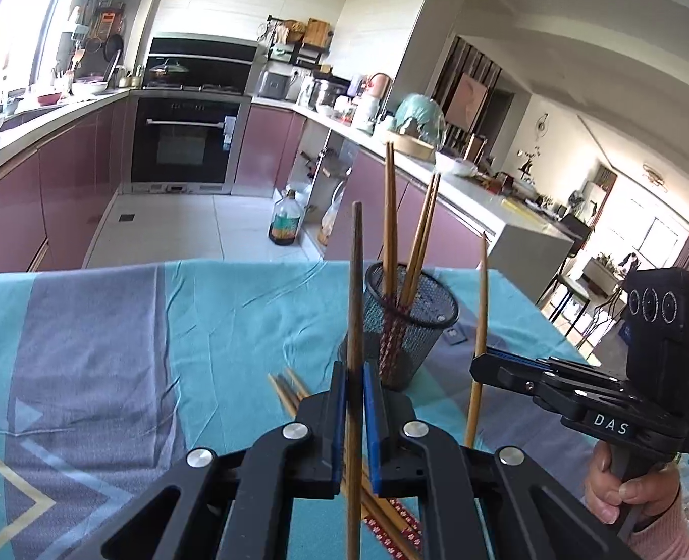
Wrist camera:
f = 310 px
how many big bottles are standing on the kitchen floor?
just one
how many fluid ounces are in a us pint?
there are 16 us fluid ounces in a us pint.
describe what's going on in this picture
a black gripper is holding a chopstick upright over a table with a blue and grey cloth, with more chopsticks lying on the cloth and standing in a mesh holder. on the right, a hand holds another gripper that has a chopstick too. behind the table there's a kitchen with pinkish purple cabinets and a built-in oven.
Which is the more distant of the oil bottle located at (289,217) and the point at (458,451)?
the oil bottle located at (289,217)
